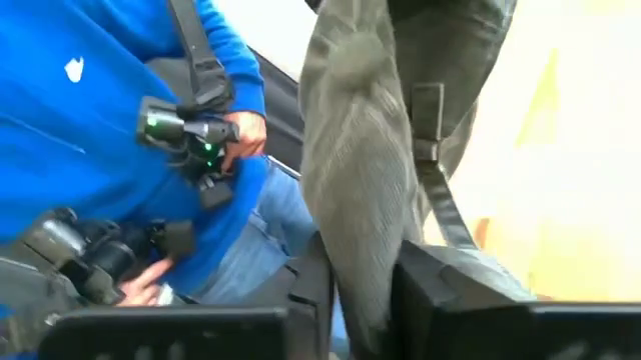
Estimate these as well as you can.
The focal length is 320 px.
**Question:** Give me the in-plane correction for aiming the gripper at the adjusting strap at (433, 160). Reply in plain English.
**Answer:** Move the gripper 0.046 meters right and 0.006 meters up.

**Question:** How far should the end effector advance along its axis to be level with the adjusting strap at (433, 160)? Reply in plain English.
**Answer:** Approx. 0.066 meters.

